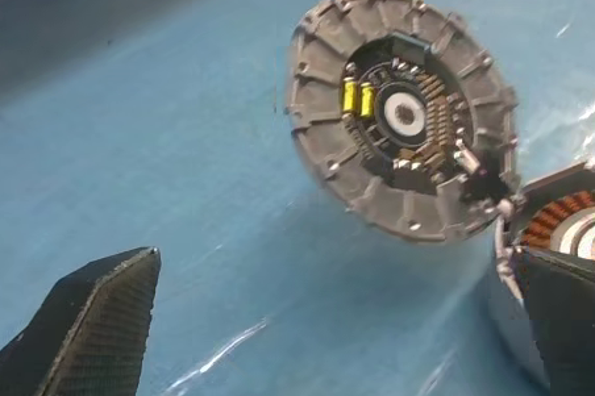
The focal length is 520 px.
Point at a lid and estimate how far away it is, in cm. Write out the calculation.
Pixel: (400, 105)
Opposite edges: (317, 7), (487, 224)
Span in pixels = √((487 - 317)² + (224 - 7)²) = 276 px
Real span ≈ 8.9 cm
Depth = focal length · real span / span in pixels = 520 · 8.9 / 276 = 16.8 cm
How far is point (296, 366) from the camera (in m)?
0.178
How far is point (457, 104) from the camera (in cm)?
18.2
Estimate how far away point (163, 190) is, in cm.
25.6
